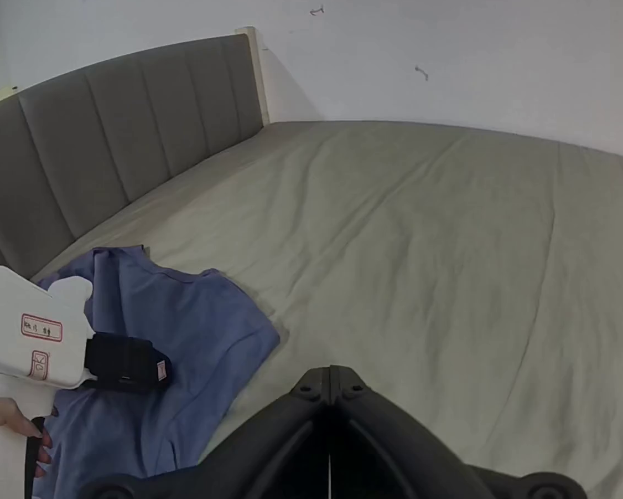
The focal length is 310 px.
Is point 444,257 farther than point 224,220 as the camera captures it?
No

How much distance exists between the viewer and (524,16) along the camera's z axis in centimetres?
57.0

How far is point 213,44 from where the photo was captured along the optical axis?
0.808 meters

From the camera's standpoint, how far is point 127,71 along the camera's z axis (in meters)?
0.596

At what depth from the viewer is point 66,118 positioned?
19.54 inches

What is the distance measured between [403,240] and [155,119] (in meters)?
0.685

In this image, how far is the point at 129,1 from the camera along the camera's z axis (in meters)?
1.054

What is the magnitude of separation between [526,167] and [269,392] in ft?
2.206

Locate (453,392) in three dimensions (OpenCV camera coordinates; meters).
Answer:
(0.122, 0.125, 0.236)

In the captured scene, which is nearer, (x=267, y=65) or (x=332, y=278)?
(x=332, y=278)

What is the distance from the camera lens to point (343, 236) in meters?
0.446

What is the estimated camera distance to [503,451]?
0.599ft

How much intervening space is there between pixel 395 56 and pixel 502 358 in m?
0.905

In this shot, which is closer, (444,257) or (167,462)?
(167,462)

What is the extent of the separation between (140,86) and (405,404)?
0.837m

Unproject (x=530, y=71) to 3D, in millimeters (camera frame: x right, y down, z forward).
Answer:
(622, -510, 657)

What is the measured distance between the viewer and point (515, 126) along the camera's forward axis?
0.771m

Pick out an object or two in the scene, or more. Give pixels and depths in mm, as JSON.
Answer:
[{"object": "shirt", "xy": [192, 333], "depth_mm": 329}]
